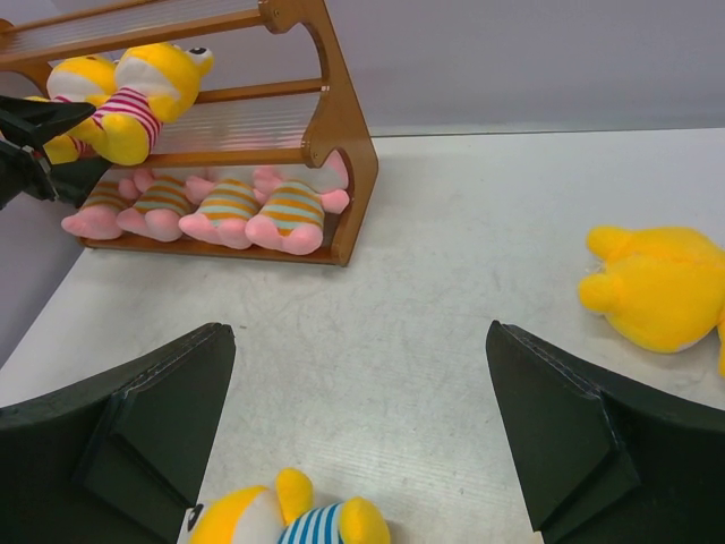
Prompt: Scanning the gripper left-to-right across the camera view, does it line up with the yellow toy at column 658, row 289 after or before crossing where it is now?
Response: After

Prompt: If something struck the yellow toy on its left as seen in the photo, would the yellow toy move toward the edge or the middle of the frame?
Response: The edge

